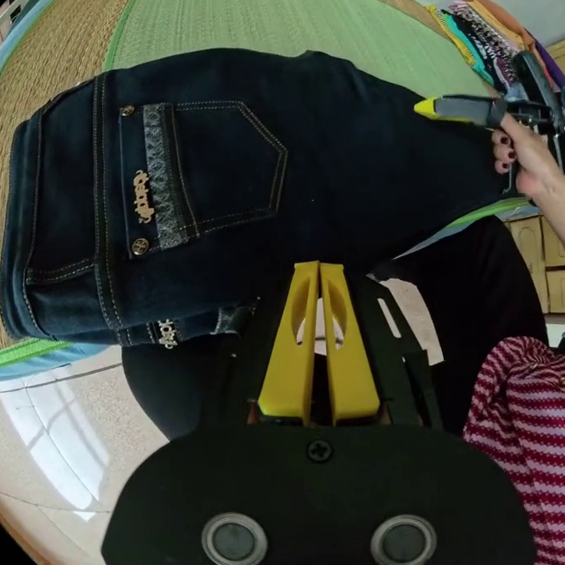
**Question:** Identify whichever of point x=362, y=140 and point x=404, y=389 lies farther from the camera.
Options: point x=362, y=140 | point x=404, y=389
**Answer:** point x=362, y=140

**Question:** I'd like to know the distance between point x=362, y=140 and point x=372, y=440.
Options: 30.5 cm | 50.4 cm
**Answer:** 30.5 cm

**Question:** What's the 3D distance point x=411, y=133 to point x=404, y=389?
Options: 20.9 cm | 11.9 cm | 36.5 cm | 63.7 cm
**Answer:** 36.5 cm

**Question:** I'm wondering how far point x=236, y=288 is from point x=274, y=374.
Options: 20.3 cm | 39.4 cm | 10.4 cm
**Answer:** 10.4 cm

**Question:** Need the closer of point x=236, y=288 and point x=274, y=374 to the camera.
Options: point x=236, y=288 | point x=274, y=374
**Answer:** point x=274, y=374

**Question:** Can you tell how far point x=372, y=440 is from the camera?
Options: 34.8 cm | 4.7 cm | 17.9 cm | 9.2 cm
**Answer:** 4.7 cm

